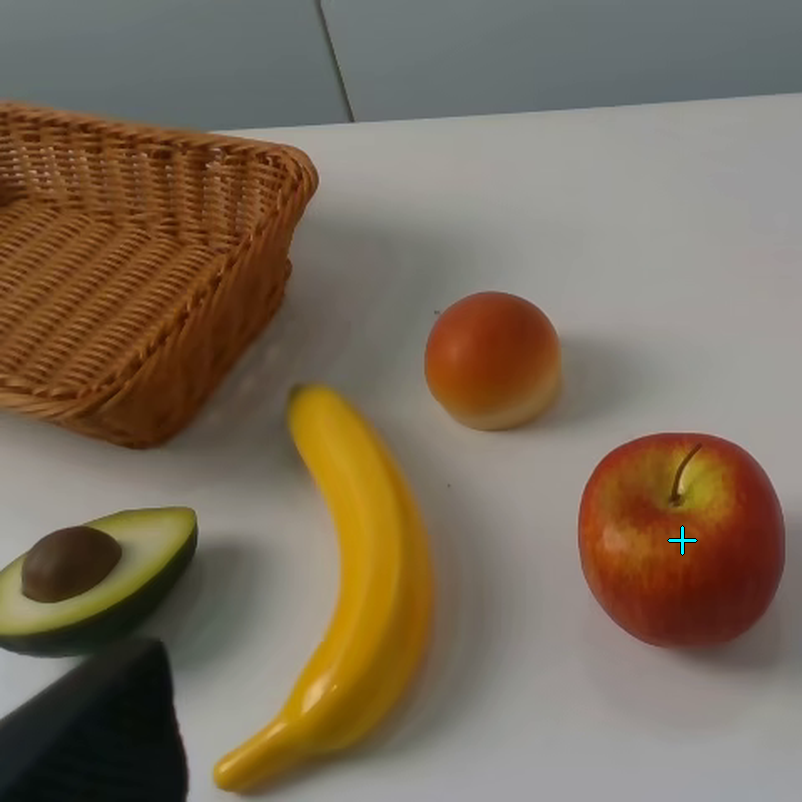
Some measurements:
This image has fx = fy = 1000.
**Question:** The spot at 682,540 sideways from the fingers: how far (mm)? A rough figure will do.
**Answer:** 48 mm to the right, more or less.

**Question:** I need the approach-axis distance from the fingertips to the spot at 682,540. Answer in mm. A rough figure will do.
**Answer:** That'd be 206 mm.

